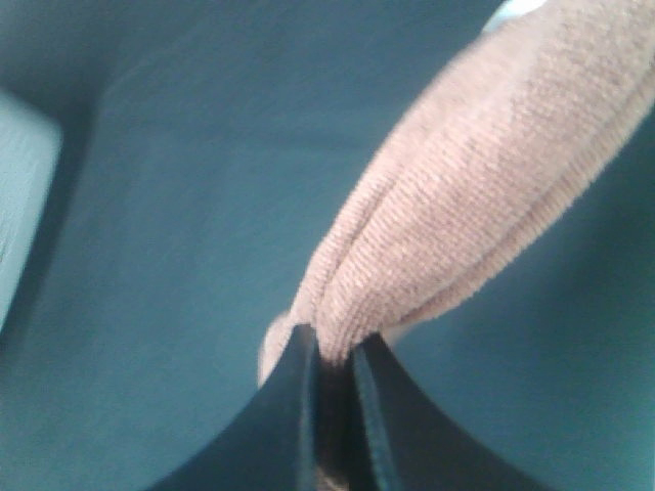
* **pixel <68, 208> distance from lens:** 60.1 cm
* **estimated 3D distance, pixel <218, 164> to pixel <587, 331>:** 37.2 cm
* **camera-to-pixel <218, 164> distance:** 53.7 cm
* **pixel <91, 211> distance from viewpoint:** 58.5 cm
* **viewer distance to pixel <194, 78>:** 58.0 cm
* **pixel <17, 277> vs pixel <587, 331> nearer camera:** pixel <587, 331>
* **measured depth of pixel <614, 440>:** 34.9 cm
